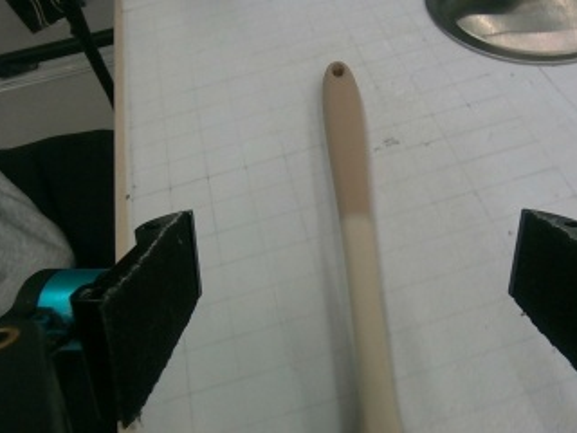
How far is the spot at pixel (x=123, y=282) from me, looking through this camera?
7.1 centimetres from the camera.
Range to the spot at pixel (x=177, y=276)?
Estimated at 9.2 centimetres.
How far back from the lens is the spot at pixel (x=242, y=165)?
23.9 centimetres, roughly.
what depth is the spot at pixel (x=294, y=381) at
17.5 centimetres from the camera.
